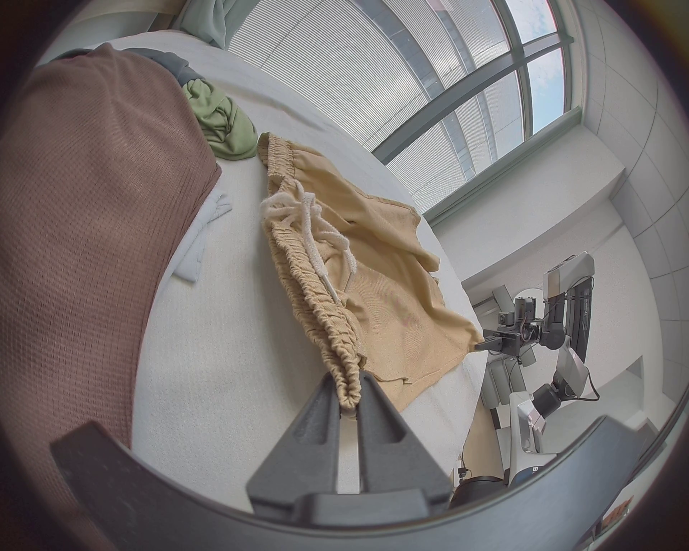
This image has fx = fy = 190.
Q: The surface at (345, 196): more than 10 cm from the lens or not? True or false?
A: True
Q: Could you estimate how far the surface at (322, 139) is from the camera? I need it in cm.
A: Roughly 43.2 cm
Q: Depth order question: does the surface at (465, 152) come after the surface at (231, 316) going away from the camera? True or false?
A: True
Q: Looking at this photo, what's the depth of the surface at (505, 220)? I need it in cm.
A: Roughly 151.6 cm
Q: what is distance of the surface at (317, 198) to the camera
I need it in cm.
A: Roughly 19.8 cm
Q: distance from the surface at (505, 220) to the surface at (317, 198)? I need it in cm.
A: Roughly 221.8 cm
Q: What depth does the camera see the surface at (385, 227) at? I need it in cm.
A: Roughly 22.8 cm
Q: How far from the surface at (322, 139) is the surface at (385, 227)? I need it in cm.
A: Roughly 38.8 cm
